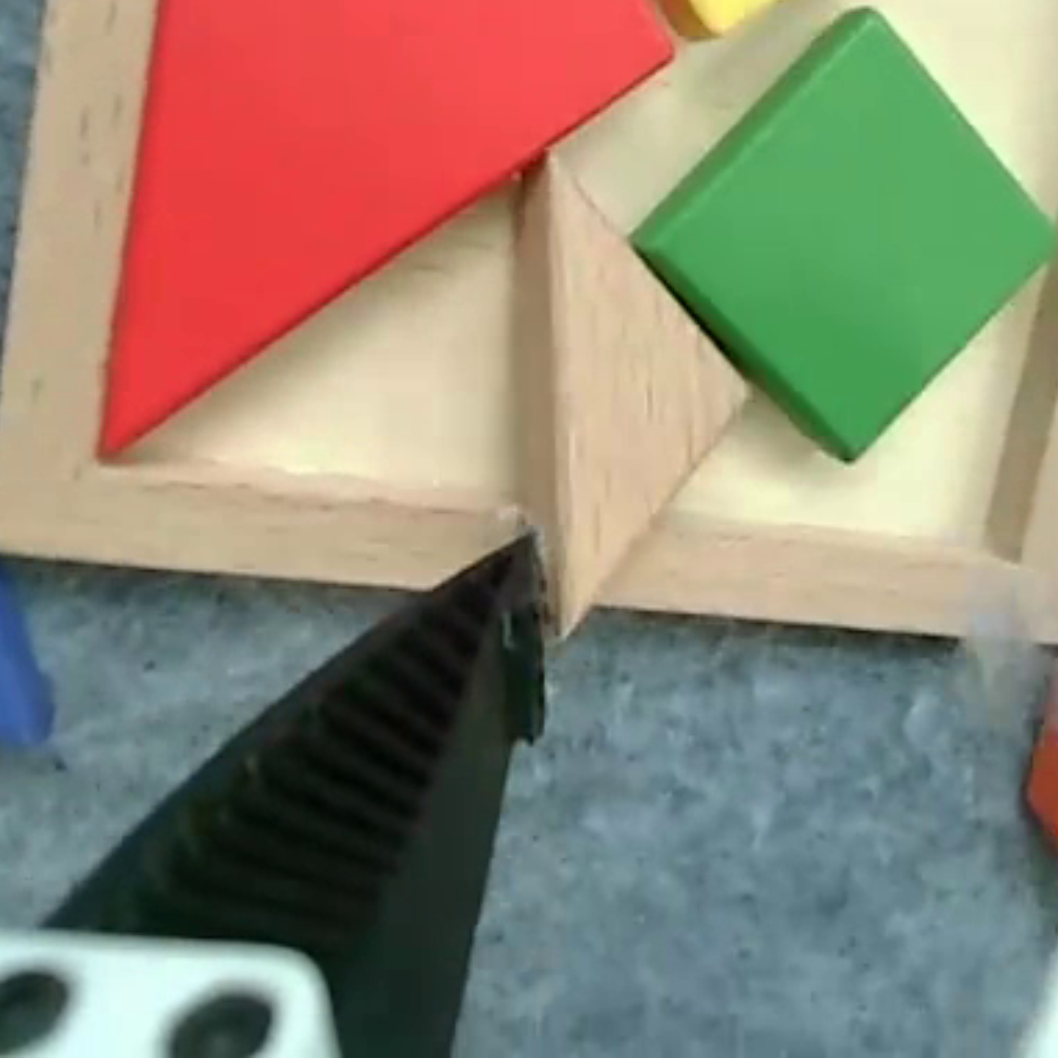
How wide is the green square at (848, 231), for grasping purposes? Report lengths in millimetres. 36 mm
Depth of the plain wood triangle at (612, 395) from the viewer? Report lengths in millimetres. 131 mm
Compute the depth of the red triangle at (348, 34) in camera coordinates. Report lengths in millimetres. 119 mm
